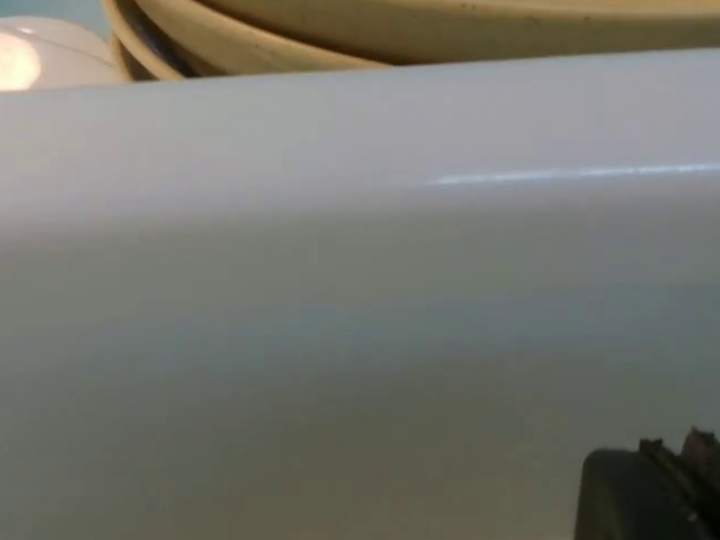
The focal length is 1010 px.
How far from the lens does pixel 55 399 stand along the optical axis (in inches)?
6.90

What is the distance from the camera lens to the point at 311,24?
0.207 meters

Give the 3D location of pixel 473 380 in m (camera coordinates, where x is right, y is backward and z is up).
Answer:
(0.020, -0.183, -0.020)

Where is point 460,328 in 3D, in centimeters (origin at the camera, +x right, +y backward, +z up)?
(1.7, -17.1, -1.0)

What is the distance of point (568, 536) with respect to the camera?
23.6 centimetres

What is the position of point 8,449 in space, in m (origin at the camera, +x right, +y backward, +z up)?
(-0.066, -0.187, -0.034)

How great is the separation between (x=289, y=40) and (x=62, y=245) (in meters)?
0.085

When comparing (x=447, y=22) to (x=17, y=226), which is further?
(x=447, y=22)

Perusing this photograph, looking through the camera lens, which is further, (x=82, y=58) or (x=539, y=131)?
(x=82, y=58)

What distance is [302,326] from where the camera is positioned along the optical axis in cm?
16.6

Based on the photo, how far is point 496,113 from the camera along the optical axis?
157mm

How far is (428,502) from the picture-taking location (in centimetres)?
21.6

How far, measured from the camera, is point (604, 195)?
15.3 cm

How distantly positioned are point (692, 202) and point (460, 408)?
0.192 ft

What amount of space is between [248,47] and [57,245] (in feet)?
0.272

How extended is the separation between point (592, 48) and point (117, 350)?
0.359 ft

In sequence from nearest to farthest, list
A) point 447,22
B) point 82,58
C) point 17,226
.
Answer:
point 17,226
point 447,22
point 82,58

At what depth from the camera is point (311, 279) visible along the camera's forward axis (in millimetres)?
158

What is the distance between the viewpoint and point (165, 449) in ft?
0.629

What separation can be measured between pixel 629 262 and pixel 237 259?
61 millimetres

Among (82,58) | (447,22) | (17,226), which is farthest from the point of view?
(82,58)

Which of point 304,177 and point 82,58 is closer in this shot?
point 304,177
